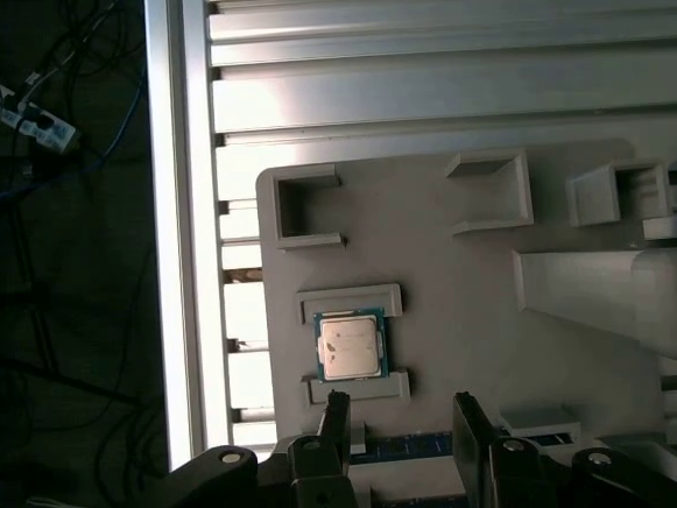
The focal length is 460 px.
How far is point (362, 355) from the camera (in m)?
0.245
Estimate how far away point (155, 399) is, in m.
1.102
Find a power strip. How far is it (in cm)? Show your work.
Pixel: (60, 135)
Edges: (25, 136), (41, 108)
Span in pixels = √((41 - 25)² + (136 - 108)²) = 32 px
Real span ≈ 7.6 cm
Distance = focal length × real span / span in pixels = 460 × 7.6 / 32 = 109.2 cm
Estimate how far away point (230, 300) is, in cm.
26.7
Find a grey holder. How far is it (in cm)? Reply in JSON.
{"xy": [505, 167], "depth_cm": 24.2}
